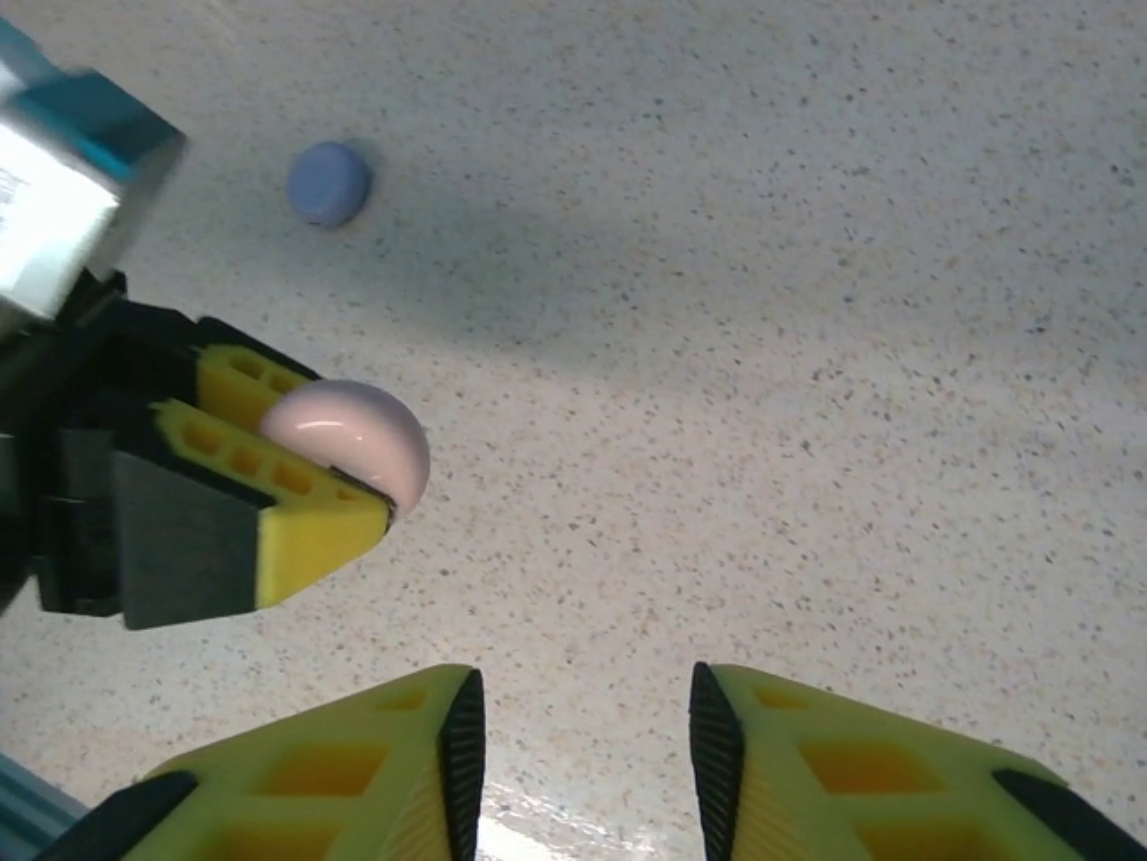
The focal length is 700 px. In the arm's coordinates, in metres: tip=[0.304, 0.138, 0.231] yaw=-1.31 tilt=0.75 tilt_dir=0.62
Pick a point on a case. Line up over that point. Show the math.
Case: at (348, 442)
Where the gripper would land: (750, 633)
Offset right in the image ≈ -0.085 m
Offset up in the image ≈ 0.055 m
Image right, in the arm's axes = (cos(yaw), sin(yaw)) = (cos(-1.31), sin(-1.31)) = (0.258, -0.966)
Image up, in the arm's axes = (-sin(yaw), cos(yaw)) = (0.966, 0.258)
Move = offset right · image right + offset up · image up = -0.085 · (0.258, -0.966) + 0.055 · (0.966, 0.258) = (0.031, 0.096) m
Goal = tip + move = (0.304, 0.138) + (0.031, 0.096) = (0.335, 0.234) m
Distance to move = √(0.031² + 0.096²) = 0.101 m
Already lined up (within 0.02 m)? 0.101 ≥ 0.02, so no
